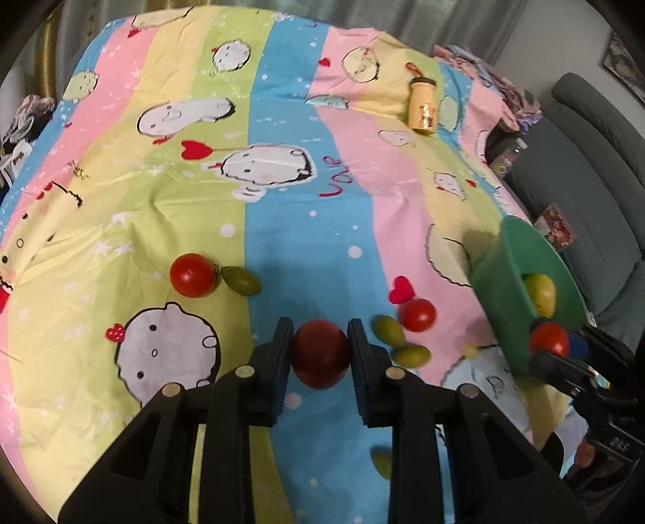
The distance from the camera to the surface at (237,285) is 17 cm.
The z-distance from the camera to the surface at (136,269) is 14 cm.
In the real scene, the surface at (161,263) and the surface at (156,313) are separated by 4 cm, point to point.
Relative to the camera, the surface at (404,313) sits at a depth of 19 cm.
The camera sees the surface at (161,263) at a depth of 16 cm.
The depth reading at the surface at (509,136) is 57 cm.
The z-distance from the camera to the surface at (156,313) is 13 cm.
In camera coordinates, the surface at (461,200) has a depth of 35 cm.
